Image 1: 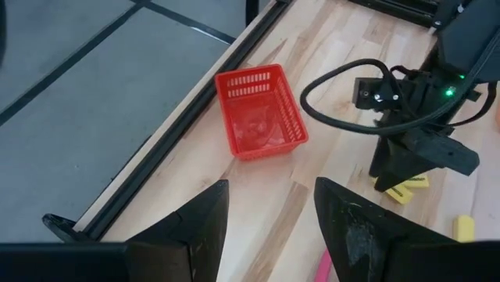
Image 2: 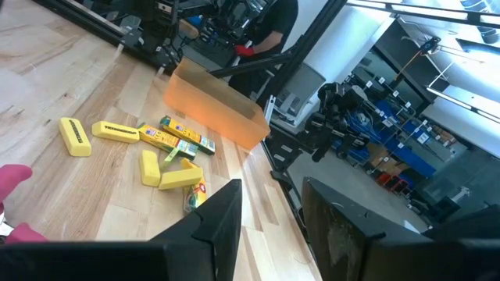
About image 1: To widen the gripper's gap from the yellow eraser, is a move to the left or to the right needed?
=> left
